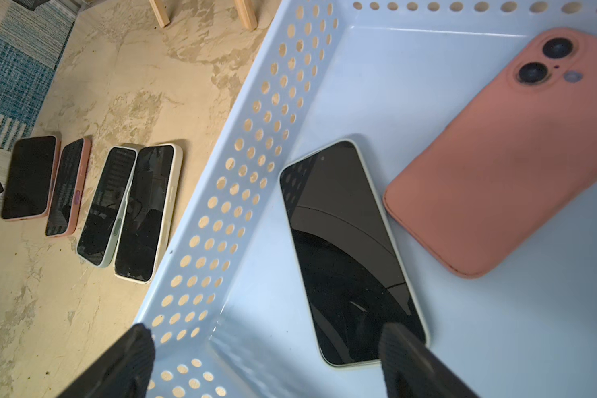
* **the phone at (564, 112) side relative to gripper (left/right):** right
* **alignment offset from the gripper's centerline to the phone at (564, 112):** 176 millimetres right, 53 millimetres up
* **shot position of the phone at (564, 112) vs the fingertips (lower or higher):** higher
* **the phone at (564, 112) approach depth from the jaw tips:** 101 millimetres
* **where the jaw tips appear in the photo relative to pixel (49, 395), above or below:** above
